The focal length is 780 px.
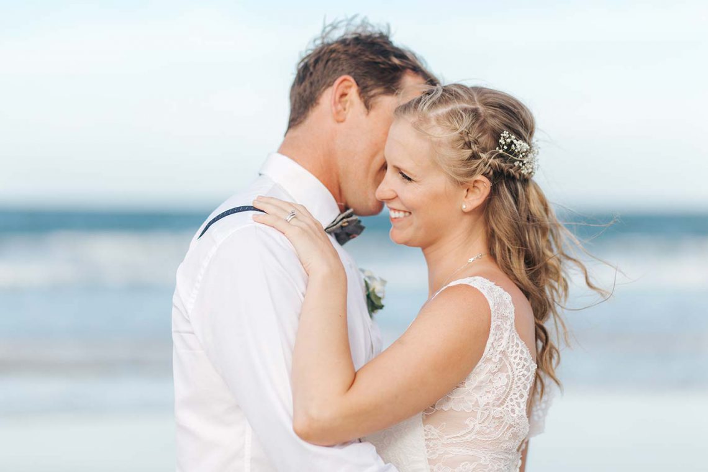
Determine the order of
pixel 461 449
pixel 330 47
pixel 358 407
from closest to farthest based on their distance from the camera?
1. pixel 358 407
2. pixel 461 449
3. pixel 330 47

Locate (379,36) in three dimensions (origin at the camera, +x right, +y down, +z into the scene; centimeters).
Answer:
(10, -78, 304)

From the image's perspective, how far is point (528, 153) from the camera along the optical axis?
271 centimetres

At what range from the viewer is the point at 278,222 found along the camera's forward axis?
2.23 meters

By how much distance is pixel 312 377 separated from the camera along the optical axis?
6.57 ft

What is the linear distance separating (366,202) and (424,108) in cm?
49

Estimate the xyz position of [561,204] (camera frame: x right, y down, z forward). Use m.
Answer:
(0.78, -0.12, 2.92)

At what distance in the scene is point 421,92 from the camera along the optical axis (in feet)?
9.39

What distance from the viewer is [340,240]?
2920mm

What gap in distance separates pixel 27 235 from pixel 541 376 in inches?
637

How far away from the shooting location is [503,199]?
2.72m

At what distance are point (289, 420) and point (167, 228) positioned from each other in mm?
17247

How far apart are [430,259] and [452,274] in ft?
0.47

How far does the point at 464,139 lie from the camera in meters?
2.60

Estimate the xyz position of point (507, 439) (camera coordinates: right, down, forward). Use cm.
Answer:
(50, 67, 255)

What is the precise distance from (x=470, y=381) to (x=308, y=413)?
2.17 feet

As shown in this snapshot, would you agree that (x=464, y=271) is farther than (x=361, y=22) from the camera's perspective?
No

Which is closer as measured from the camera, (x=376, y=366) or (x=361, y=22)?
(x=376, y=366)

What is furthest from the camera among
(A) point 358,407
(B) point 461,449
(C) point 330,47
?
(C) point 330,47

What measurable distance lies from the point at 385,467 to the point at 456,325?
46 cm

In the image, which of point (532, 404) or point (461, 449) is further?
point (532, 404)

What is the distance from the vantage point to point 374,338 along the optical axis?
2670 mm

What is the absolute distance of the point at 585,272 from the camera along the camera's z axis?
276 cm
